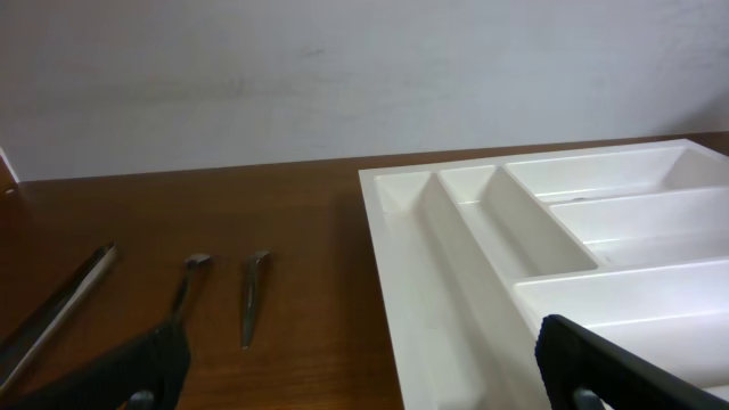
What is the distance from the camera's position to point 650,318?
0.288 meters

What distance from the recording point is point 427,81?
568 millimetres

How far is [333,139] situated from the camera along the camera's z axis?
0.601 meters

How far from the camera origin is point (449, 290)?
13.67 inches

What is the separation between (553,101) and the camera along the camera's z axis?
59.4cm

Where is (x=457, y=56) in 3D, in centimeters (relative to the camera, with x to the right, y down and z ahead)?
(13.7, -22.5, 55.3)

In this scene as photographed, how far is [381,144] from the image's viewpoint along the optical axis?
24.04 inches

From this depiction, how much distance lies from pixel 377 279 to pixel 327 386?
0.117 metres

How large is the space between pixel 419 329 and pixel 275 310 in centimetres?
12.8

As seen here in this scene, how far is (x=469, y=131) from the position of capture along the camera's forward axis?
0.610 m

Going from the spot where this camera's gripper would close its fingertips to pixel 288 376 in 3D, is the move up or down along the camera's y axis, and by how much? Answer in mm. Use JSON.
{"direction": "down", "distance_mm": 92}

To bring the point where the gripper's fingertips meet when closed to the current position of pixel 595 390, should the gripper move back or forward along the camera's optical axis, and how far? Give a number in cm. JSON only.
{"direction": "back", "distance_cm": 2.2}

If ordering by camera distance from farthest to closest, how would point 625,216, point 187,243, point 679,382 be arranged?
point 187,243
point 625,216
point 679,382

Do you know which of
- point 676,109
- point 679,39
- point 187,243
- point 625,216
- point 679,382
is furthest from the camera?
point 676,109

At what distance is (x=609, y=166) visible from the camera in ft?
1.521

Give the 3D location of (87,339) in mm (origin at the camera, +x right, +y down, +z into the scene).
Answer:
(-238, 114, 312)

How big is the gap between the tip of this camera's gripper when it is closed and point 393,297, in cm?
16.9

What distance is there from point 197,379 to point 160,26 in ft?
1.562

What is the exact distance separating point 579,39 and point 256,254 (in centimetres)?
55.5

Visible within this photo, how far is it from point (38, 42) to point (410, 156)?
1.840ft

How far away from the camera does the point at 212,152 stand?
59.8 centimetres

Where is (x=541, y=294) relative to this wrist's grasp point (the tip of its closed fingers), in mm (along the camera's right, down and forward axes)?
(132, 32, 179)

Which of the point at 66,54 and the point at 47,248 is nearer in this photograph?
the point at 47,248

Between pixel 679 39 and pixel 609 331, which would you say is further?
pixel 679 39

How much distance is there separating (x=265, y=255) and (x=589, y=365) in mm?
361

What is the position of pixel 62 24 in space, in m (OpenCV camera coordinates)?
(-0.418, -0.250, 0.503)
